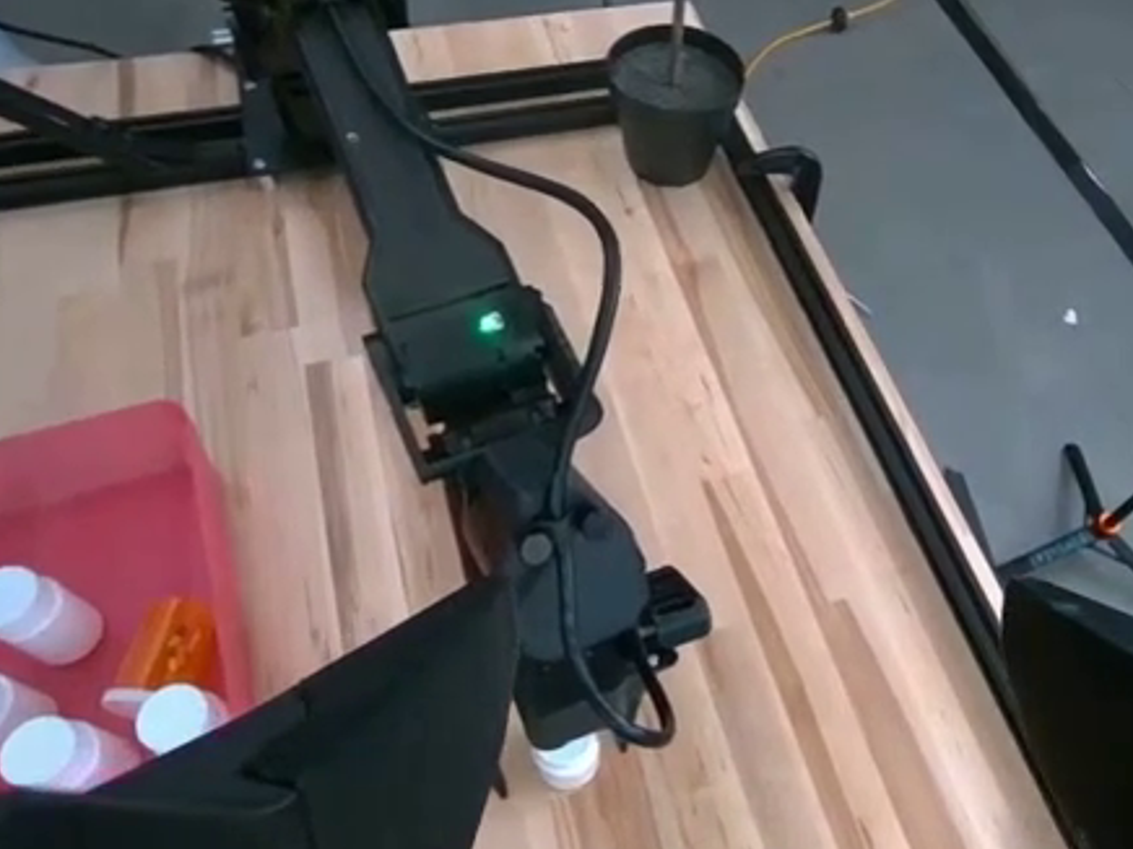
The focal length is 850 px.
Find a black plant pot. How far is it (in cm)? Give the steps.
Pixel: (674, 112)
Edge pixels: (615, 110), (740, 98)
Span in pixels = √((740 − 615)² + (110 − 98)²) = 126 px
Real span ≈ 10.8 cm
Depth = focal length × real span ÷ span in pixels = 850 × 10.8 ÷ 126 = 72.9 cm
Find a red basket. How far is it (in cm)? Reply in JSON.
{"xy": [81, 499], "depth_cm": 58.1}
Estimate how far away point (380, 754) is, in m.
0.07
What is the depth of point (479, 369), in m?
0.36
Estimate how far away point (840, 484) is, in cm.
64.7
